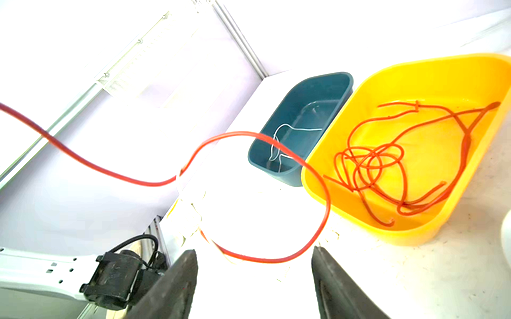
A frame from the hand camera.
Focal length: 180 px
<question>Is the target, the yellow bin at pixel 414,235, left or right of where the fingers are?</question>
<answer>It's right for the yellow bin at pixel 414,235.</answer>
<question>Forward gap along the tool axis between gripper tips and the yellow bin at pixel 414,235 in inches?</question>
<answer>1.9 in more.</answer>
